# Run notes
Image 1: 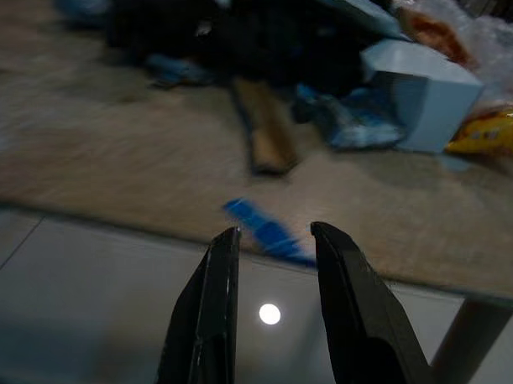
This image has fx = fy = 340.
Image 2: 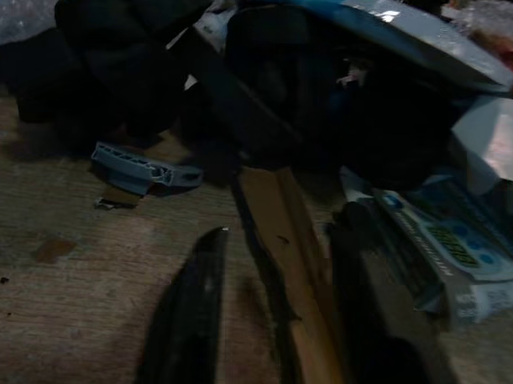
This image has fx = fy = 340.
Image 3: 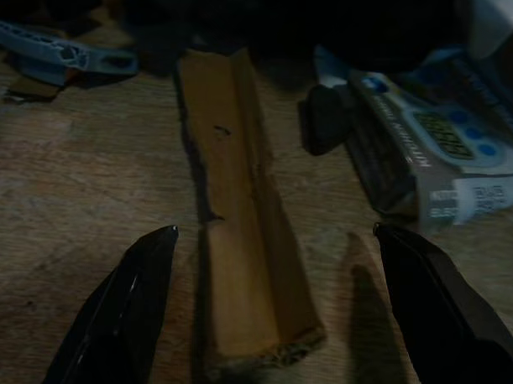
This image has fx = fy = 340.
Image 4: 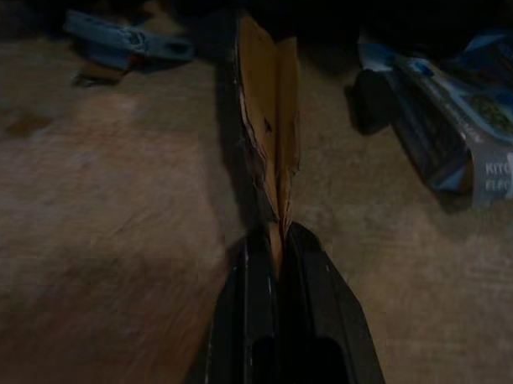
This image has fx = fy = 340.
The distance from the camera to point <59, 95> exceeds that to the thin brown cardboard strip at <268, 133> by 4.0 cm.
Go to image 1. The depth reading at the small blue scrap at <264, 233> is 20.1 cm.
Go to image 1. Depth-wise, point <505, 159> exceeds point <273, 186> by 8.7 cm.
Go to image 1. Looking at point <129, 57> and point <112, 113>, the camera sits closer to point <112, 113>.
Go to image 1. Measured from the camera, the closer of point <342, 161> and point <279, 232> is point <279, 232>.
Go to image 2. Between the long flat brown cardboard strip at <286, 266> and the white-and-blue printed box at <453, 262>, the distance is 8.2 cm.
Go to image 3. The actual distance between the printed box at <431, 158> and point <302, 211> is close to 5.1 cm.
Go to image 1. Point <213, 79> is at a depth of 33.7 cm.
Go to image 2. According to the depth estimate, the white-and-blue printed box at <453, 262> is 16.6 cm from the camera.
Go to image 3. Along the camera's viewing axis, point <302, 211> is 13.3 cm out.
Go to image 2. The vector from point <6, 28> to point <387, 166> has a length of 24.7 cm.
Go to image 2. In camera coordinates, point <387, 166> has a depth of 20.1 cm.
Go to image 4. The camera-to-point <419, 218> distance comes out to 13.3 cm.
